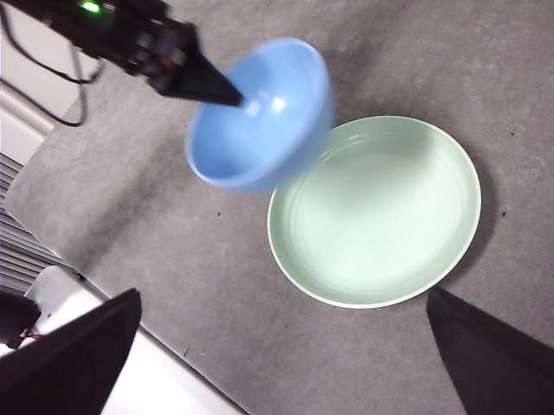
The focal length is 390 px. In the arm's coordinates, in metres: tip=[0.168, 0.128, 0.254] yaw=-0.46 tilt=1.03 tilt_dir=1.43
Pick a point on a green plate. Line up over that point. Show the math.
Green plate: pixel (379, 220)
Spot straight below the gripper: (425, 396)
Offset right in the image ~ -0.011 m
Offset up in the image ~ 0.152 m
Image right, in the arm's axes = (cos(yaw), sin(yaw)) = (cos(-0.46), sin(-0.46)) = (0.896, -0.444)
Image up, in the arm's axes = (-sin(yaw), cos(yaw)) = (0.444, 0.896)
Move = offset right * image right + offset up * image up = -0.011 * (0.896, -0.444) + 0.152 * (0.444, 0.896) = (0.058, 0.141) m
Goal = tip + move = (0.168, 0.128) + (0.058, 0.141) = (0.226, 0.269) m
Length of the move = sqrt(0.058**2 + 0.141**2) = 0.152 m
Lined up before moving (within 0.02 m)? 0.152 >= 0.02, so no
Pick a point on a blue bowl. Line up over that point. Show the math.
Blue bowl: pixel (248, 147)
Spot straight below the gripper: (425, 396)
Offset right in the image ~ -0.118 m
Offset up in the image ~ 0.229 m
Image right, in the arm's axes = (cos(yaw), sin(yaw)) = (cos(-0.46), sin(-0.46)) = (0.896, -0.444)
Image up, in the arm's axes = (-sin(yaw), cos(yaw)) = (0.444, 0.896)
Move = offset right * image right + offset up * image up = -0.118 * (0.896, -0.444) + 0.229 * (0.444, 0.896) = (-0.004, 0.258) m
Goal = tip + move = (0.168, 0.128) + (-0.004, 0.258) = (0.164, 0.386) m
Length of the move = sqrt((-0.004)**2 + 0.258**2) = 0.258 m
Lined up before moving (within 0.02 m)? 0.258 >= 0.02, so no
